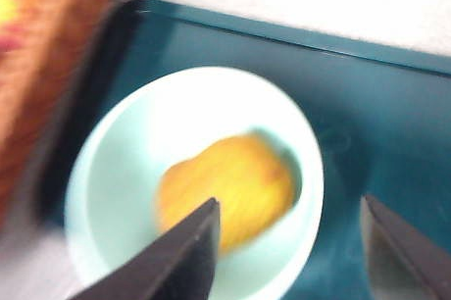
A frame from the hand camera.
For the next grasp on the bowl at x=133, y=167, shift left or shift right? left
Please estimate how far the bowl at x=133, y=167 lies ahead of the gripper tips along its pointing axis. (Unit: cm) Number only. 10.8
